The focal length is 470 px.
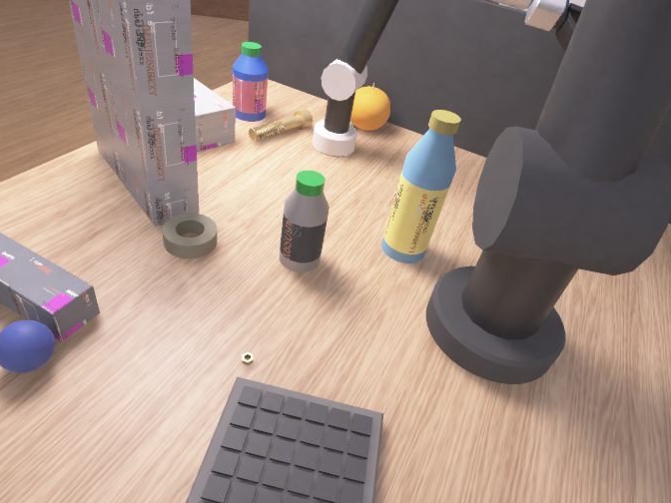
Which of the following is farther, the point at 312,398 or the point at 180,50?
the point at 180,50

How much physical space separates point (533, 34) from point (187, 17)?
0.517 meters

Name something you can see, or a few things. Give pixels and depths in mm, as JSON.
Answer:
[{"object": "bolt", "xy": [283, 126], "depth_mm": 754}, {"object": "bottle", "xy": [304, 223], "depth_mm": 484}]

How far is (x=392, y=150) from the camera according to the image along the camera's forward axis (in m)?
0.792

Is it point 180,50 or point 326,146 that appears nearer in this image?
point 180,50

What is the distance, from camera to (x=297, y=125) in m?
0.775

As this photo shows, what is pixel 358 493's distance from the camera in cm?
34.0

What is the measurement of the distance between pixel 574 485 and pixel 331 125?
0.553 meters

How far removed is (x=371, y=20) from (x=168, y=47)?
0.963 ft

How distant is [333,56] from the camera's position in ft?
2.807

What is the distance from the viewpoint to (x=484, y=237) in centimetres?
39.8

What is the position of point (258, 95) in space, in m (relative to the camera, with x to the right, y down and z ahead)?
(-0.127, -0.257, 0.765)

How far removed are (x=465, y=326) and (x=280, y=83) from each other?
26.58 inches

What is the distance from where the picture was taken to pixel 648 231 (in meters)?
0.349

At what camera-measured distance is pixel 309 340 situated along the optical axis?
45.9 cm

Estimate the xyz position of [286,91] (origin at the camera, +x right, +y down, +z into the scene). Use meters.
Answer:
(-0.096, -0.313, 0.910)

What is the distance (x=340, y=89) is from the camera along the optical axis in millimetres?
675
